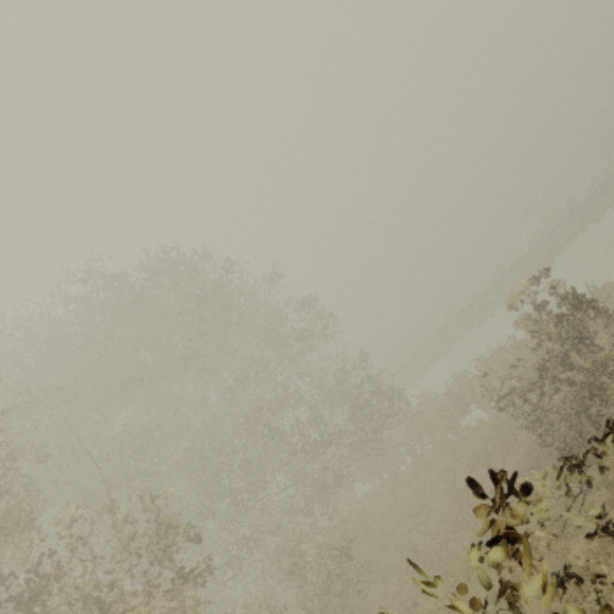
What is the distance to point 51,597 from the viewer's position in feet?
31.5

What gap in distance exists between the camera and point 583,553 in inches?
426

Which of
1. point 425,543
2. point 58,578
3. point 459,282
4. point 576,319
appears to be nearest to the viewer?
point 58,578

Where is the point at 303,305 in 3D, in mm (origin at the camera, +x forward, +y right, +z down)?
(25595, -24, -143)

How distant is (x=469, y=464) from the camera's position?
18991 mm

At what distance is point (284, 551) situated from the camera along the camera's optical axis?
68.6ft

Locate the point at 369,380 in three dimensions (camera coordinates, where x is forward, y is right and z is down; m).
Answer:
(24.63, 2.88, 3.17)

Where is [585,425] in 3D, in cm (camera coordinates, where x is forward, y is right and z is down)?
(1294, 672, 284)

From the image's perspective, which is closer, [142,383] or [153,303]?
[142,383]

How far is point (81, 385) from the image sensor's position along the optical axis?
20936 mm

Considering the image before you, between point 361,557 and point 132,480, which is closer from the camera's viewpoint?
point 132,480

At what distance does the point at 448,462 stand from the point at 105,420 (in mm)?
12771

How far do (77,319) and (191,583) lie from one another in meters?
14.9

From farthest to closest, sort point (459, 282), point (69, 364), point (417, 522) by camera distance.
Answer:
point (459, 282) > point (69, 364) > point (417, 522)

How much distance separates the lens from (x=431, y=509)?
61.3 ft

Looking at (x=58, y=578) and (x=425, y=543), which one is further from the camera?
(x=425, y=543)

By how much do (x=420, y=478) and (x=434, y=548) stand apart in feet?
20.3

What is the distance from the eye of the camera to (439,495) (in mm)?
19301

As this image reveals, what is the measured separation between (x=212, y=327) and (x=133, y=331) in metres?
4.06

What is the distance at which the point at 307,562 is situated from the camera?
1815cm

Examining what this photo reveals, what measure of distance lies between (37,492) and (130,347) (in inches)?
358

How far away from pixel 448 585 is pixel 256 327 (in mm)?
14714
